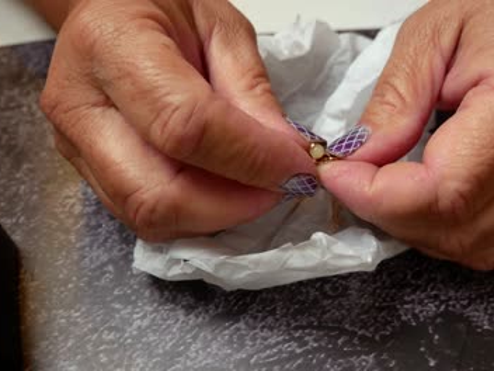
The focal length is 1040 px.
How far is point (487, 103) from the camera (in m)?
0.458
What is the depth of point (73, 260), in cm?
52.3
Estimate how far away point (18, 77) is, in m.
0.608
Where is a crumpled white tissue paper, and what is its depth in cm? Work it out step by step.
Pixel: (310, 224)
Edge pixels: (246, 288), (358, 35)
Size in pixels = √((358 - 246)² + (288 - 35)²) = 277 px
True size ≈ 13.5 cm
Depth = focal length · true size / size in pixels = 1040 · 13.5 / 277 = 50.7 cm
